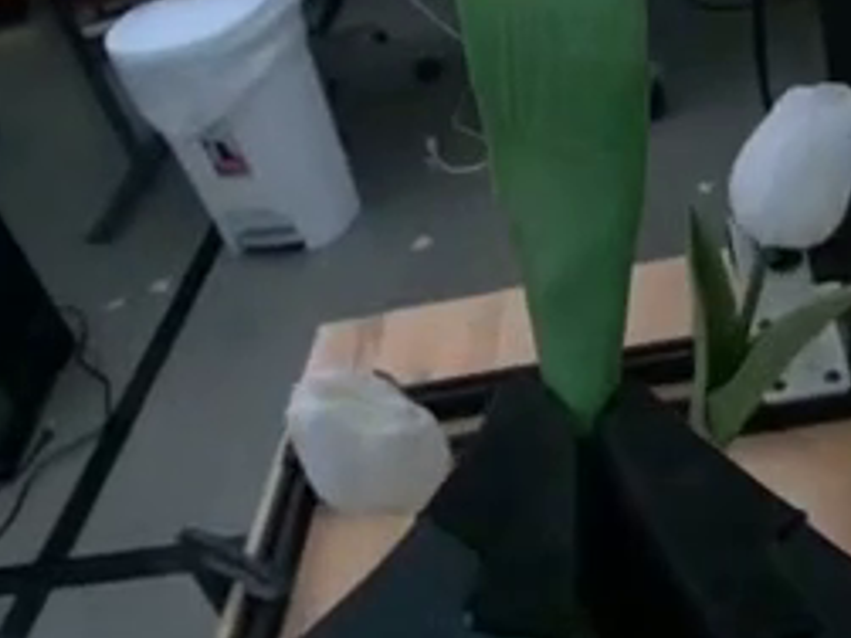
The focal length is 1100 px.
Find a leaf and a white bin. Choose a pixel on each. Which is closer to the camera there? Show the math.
Leaf: pixel (815, 320), depth ≈ 33.5 cm
White bin: pixel (205, 49), depth ≈ 236.0 cm
Depths: 33.5 < 236.0
Answer: leaf
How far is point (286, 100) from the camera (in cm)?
250.4
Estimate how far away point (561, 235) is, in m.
0.100
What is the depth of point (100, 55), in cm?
313.0
